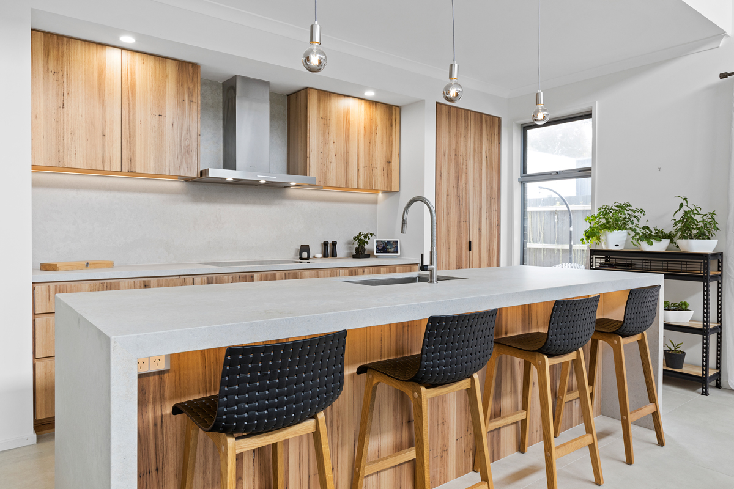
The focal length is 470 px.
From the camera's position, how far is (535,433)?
2695mm

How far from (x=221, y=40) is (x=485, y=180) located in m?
3.10

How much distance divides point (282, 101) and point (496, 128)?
2438 millimetres

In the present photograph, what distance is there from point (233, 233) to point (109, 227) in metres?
0.99

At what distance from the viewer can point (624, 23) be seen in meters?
3.56

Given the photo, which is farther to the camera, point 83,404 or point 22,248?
point 22,248

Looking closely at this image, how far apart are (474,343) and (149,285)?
2312mm

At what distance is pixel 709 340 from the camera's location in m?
3.78

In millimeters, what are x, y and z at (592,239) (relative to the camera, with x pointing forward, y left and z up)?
(4246, -2041, 42)

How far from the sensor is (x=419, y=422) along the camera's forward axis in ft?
5.65

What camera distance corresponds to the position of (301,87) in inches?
168

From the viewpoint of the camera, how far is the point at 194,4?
3.26m

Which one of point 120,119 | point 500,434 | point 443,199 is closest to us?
point 500,434

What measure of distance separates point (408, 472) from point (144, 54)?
3.27m

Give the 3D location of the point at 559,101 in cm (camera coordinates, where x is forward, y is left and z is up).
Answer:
(486, -199, 148)

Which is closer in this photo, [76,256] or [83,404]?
[83,404]

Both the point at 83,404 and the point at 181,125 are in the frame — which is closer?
the point at 83,404

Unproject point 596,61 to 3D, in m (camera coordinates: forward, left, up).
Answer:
(4.36, -2.13, 1.70)

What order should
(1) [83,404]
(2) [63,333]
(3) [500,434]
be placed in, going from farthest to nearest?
(3) [500,434]
(2) [63,333]
(1) [83,404]

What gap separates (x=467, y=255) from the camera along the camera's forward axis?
507 centimetres

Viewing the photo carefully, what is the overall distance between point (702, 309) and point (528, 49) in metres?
2.59

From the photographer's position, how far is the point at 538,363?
2127 mm

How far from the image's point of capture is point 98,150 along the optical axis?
10.6 feet
